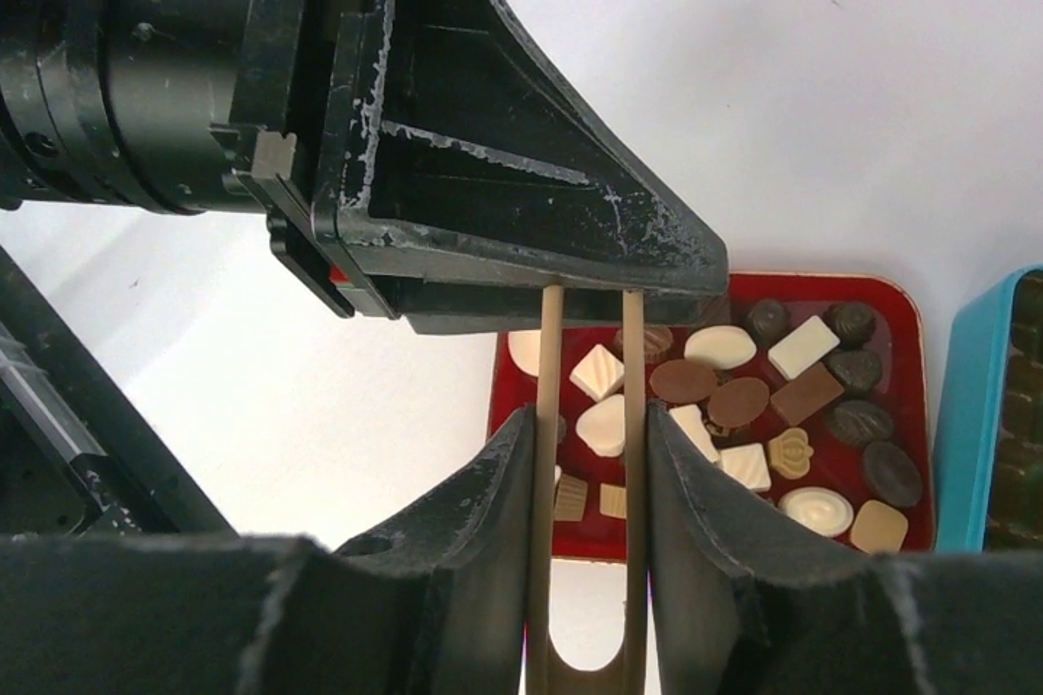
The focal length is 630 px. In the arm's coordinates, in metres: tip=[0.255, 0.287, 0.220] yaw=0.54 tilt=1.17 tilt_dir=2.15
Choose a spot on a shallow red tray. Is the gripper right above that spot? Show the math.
Shallow red tray: pixel (590, 539)
Going straight down, the gripper lands at: (628, 479)
Error right in the image ≈ -0.021 m
Error up in the image ≈ -0.033 m
Image right, in the arm's axes = (cos(yaw), sin(yaw)) = (cos(0.54), sin(0.54)) = (0.858, 0.514)
Image up, in the arm's axes = (-sin(yaw), cos(yaw)) = (-0.514, 0.858)
Move = error right × image right + error up × image up = -0.021 × (0.858, 0.514) + (-0.033) × (-0.514, 0.858) = (-0.001, -0.039) m
Goal = tip + move = (0.255, 0.287) + (-0.001, -0.039) = (0.254, 0.248) m
Distance to move = √((-0.001)² + (-0.039)²) = 0.039 m
Lined up (within 0.02 m)? 0.039 ≥ 0.02, so no
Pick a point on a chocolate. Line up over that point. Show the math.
Chocolate: pixel (888, 469)
Going straight down, the gripper lands at: (628, 479)
Error right in the image ≈ 0.140 m
Error up in the image ≈ 0.002 m
Image right, in the arm's axes = (cos(yaw), sin(yaw)) = (cos(0.54), sin(0.54)) = (0.858, 0.514)
Image up, in the arm's axes = (-sin(yaw), cos(yaw)) = (-0.514, 0.858)
Move = error right × image right + error up × image up = 0.140 × (0.858, 0.514) + 0.002 × (-0.514, 0.858) = (0.119, 0.074) m
Goal = tip + move = (0.255, 0.287) + (0.119, 0.074) = (0.374, 0.361) m
Distance to move = √(0.119² + 0.074²) = 0.140 m
Lined up already (within 0.02 m)? 0.140 ≥ 0.02, so no
